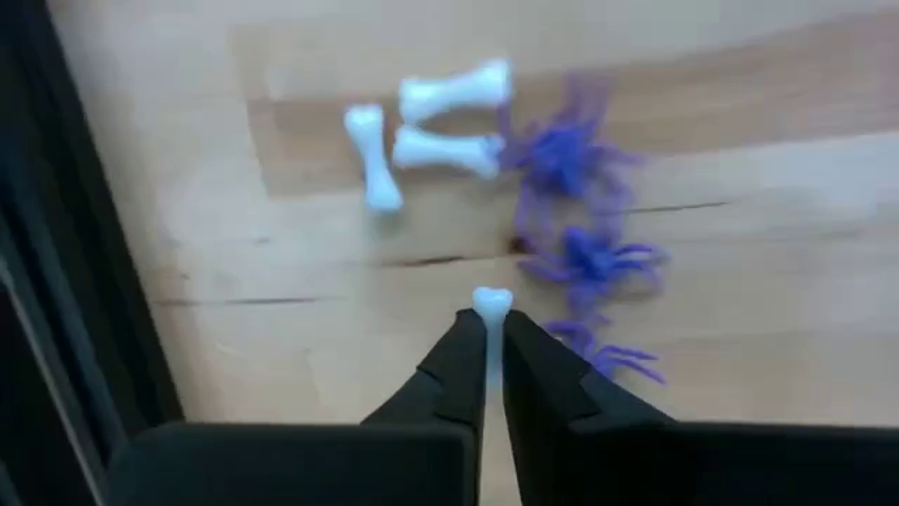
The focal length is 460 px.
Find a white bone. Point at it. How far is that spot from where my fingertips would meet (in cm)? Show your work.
Where the fingertips would meet: pixel (494, 336), depth ≈ 11.0 cm
White bone: pixel (479, 89), depth ≈ 9.5 cm
Ahead = object depth - fingertip depth = 9.5 - 11.0 = -1.5 cm
Right of the fingertips ≈ -0.4 cm
Down from the fingertips ≈ -5.4 cm
Straight-line distance = √(ahead² + right² + down²) = √((-1.5)² + (-0.4)² + (-5.4)²) = 5.6 cm
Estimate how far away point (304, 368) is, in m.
0.13
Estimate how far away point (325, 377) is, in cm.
12.7
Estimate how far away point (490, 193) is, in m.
0.10
